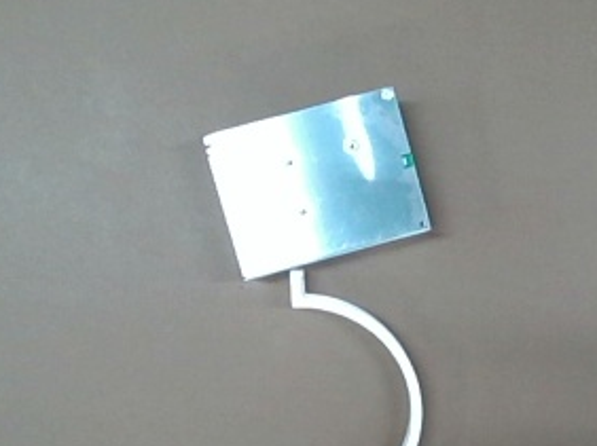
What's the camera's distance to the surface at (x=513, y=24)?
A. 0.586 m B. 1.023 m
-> A
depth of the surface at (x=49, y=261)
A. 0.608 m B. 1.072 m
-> A
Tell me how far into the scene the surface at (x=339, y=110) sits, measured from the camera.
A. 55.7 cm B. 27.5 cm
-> A
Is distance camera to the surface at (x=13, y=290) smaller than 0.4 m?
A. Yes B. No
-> B
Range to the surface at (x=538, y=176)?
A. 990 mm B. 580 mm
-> B
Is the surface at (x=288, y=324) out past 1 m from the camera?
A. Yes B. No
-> B
